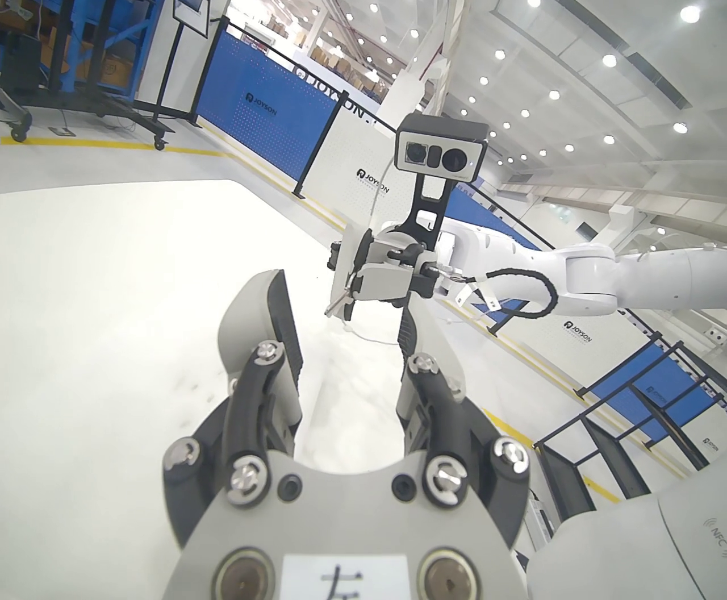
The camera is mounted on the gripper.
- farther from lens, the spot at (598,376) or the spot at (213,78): the spot at (598,376)
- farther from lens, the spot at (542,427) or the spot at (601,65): the spot at (601,65)
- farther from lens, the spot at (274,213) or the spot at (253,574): the spot at (274,213)
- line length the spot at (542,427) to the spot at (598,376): 2.20 m
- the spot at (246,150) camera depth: 3.30 m
